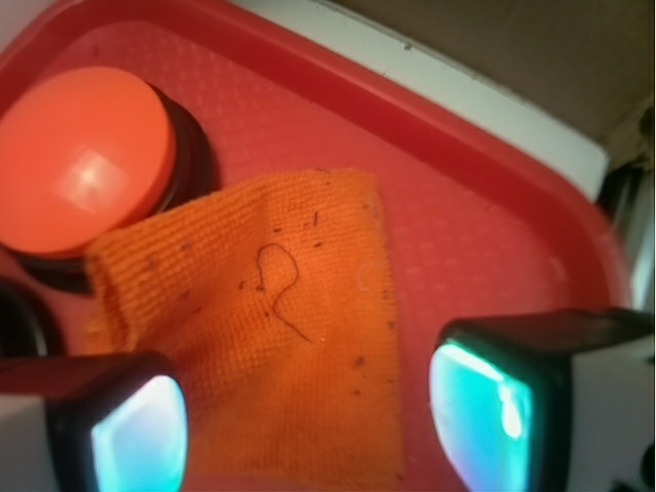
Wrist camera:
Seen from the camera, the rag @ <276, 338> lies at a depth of 11.2 centimetres.
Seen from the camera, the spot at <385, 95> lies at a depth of 13.6 centimetres.
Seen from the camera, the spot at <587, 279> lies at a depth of 12.3 centimetres.
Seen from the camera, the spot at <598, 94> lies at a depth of 14.1 centimetres.
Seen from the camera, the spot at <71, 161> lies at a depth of 9.9 centimetres.
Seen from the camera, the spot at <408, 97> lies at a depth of 13.5 centimetres.
